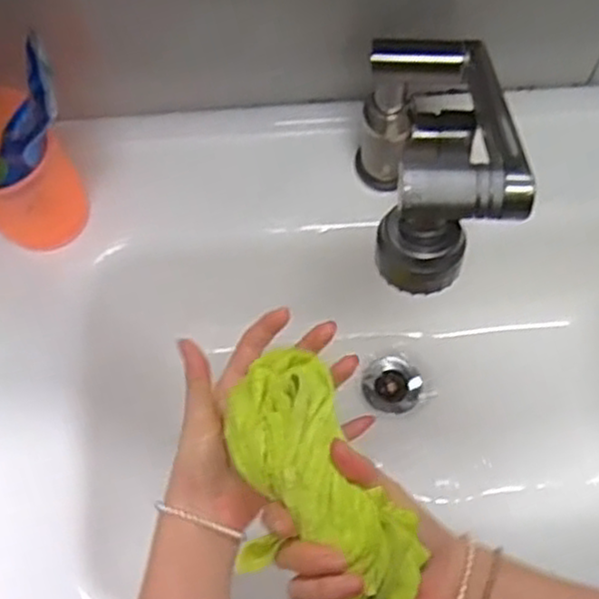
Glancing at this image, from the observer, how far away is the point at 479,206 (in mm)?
353

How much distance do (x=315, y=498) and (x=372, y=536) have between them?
36 millimetres

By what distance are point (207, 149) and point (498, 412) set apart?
1.155ft

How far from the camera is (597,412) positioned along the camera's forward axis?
2.021 ft

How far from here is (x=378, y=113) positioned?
55.2cm

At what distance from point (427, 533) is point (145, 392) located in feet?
1.059

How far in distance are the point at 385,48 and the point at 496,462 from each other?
376mm

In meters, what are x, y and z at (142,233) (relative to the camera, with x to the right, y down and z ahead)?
(-0.132, -0.051, 0.646)

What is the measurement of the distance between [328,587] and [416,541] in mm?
57

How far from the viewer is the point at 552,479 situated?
2.057ft

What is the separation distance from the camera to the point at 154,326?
64.9cm

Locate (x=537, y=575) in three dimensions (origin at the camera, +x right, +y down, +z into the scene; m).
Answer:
(0.136, 0.158, 0.381)

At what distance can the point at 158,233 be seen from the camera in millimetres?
652

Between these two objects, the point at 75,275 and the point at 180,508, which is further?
the point at 75,275

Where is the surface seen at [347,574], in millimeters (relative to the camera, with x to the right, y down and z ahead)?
(24, 139, 346)

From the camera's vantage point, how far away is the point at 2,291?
1.974 feet

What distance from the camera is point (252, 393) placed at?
414 millimetres

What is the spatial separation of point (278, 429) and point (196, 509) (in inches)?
3.42

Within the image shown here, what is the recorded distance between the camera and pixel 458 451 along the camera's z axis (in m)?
0.668

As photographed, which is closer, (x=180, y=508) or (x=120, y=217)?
(x=180, y=508)
